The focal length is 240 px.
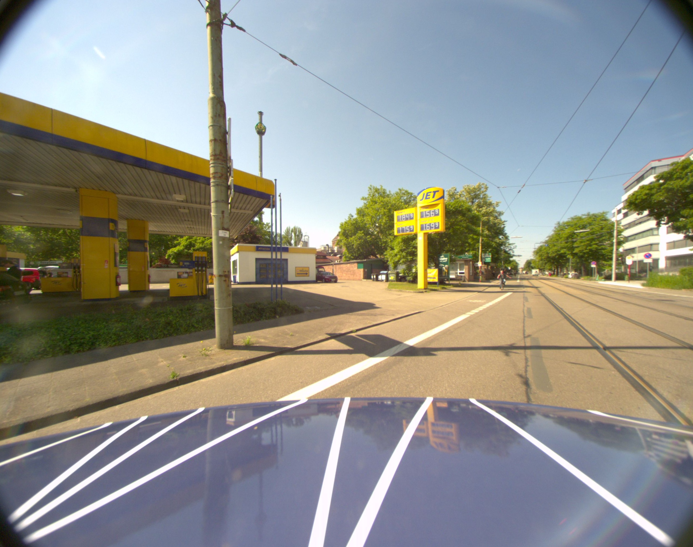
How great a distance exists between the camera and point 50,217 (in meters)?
14.5

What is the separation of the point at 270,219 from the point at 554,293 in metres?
20.7

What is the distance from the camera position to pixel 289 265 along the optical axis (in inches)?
1165

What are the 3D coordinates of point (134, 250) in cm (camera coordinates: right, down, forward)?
(-1367, -168, 1559)

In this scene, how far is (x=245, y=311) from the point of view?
758 centimetres

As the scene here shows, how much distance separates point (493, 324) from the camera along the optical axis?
7924 millimetres

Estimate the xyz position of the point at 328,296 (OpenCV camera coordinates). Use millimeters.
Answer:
(-1252, 1337, 16084)

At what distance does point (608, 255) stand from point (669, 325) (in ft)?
156

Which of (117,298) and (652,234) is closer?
(117,298)

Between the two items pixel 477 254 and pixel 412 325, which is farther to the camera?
pixel 477 254

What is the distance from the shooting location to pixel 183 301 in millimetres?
11412

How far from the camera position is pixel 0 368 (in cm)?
403

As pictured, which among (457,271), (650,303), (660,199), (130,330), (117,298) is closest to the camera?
(130,330)

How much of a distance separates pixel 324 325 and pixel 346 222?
118 feet

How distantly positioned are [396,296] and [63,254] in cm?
4802

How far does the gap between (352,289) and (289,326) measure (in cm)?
1389

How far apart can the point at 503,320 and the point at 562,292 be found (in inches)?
588

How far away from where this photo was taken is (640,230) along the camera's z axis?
5234cm

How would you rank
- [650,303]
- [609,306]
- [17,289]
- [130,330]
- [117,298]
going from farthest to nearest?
[650,303] → [609,306] → [117,298] → [17,289] → [130,330]

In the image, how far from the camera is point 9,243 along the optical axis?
1030 inches

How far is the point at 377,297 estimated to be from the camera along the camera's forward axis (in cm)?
1623

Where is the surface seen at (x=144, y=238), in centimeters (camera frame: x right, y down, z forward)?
(-1325, -245, 1584)

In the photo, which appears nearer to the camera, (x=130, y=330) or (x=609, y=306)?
(x=130, y=330)
